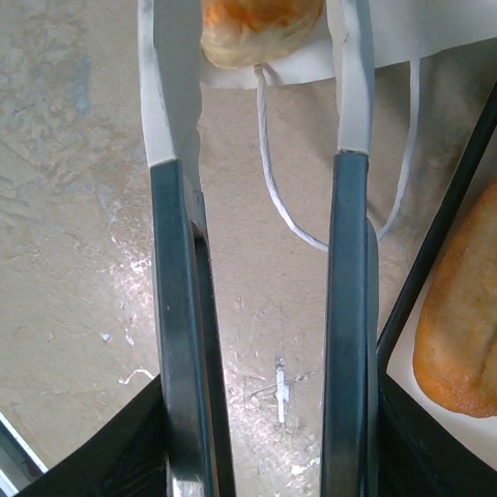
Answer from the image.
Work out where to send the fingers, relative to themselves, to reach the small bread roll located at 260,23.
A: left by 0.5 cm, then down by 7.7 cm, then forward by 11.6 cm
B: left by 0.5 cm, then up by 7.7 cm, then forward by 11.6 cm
B
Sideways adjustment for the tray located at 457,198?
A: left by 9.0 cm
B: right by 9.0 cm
B
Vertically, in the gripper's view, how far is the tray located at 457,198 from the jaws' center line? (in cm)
up by 0.3 cm
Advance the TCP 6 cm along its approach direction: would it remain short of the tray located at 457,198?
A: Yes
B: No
A
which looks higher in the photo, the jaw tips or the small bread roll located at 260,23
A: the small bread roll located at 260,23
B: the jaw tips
A
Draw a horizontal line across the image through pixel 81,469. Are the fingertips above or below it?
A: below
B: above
B
